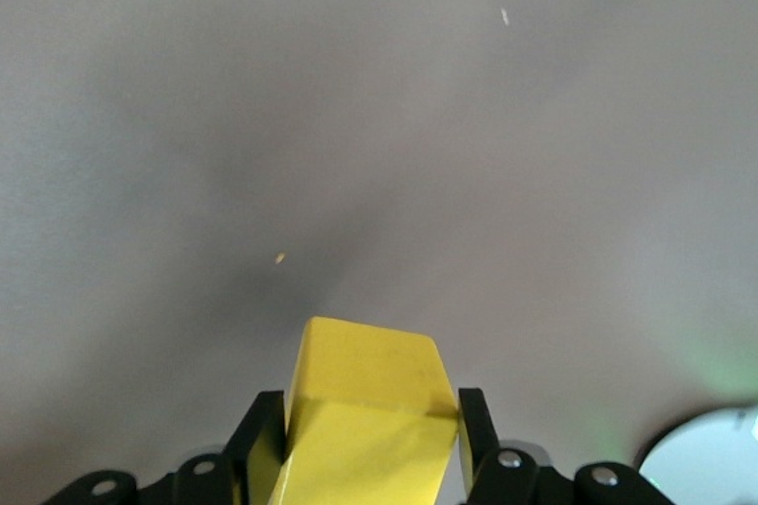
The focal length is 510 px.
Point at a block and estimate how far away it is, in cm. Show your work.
Location: (372, 405)
Edge pixels: (287, 419), (453, 446)
Size in pixels = sqrt((453 - 287)^2 + (446 - 419)^2) = 168 px
Physical size: about 4.8 cm
Depth = focal length * physical size / size in pixels = 510 * 4.8 / 168 = 14.6 cm
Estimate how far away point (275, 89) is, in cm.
29.6
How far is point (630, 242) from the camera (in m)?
0.400
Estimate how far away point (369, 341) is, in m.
0.176
